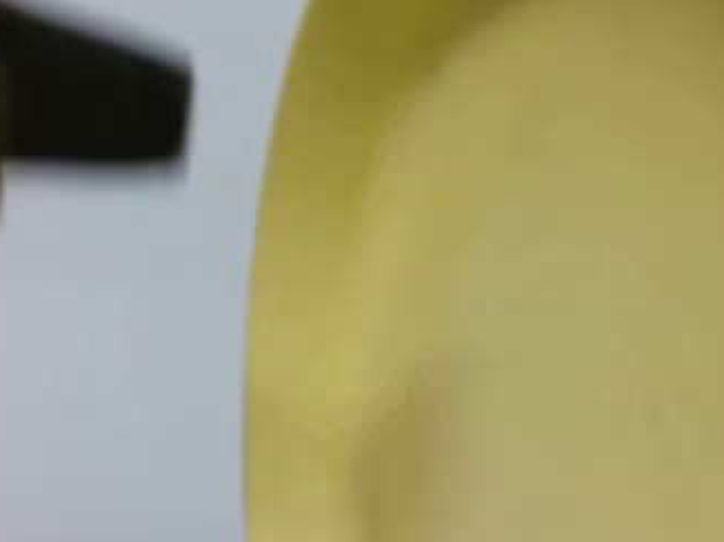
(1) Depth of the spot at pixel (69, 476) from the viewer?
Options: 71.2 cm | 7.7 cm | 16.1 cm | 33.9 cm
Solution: 71.2 cm
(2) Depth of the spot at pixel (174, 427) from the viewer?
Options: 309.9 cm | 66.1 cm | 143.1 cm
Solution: 66.1 cm
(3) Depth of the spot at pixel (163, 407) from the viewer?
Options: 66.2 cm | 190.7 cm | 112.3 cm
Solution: 66.2 cm
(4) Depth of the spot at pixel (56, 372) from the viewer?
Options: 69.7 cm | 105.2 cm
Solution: 69.7 cm
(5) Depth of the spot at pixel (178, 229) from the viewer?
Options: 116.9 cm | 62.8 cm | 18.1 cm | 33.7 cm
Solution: 62.8 cm
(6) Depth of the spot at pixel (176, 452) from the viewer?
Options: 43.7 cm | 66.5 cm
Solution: 66.5 cm
